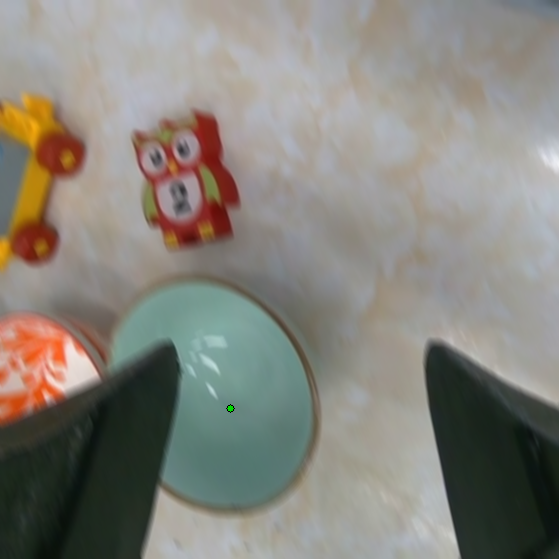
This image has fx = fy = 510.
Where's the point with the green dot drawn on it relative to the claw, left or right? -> left
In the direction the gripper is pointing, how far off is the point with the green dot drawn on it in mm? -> 49
